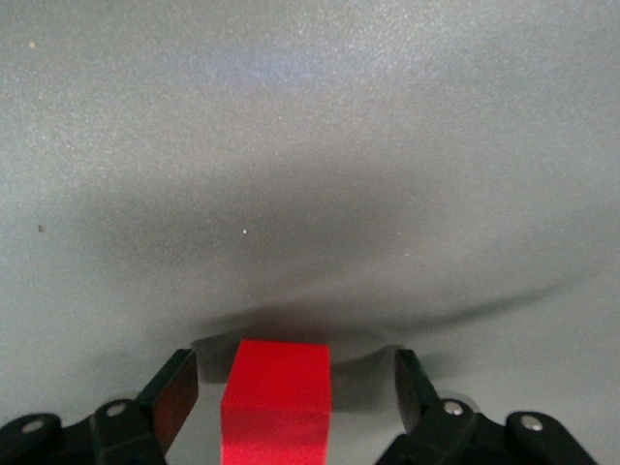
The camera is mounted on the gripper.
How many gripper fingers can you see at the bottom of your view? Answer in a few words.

Two gripper fingers

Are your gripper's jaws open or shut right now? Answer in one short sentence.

The jaws are open, with a gap between them.

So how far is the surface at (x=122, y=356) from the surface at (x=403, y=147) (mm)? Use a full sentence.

The direct distance between the surface at (x=122, y=356) and the surface at (x=403, y=147) works out to 132 millimeters.

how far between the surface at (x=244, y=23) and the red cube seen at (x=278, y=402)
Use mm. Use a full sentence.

The direct distance between the surface at (x=244, y=23) and the red cube seen at (x=278, y=402) works out to 117 millimeters.

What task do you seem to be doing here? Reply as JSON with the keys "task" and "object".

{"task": "grasping or releasing a block", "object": "red block"}

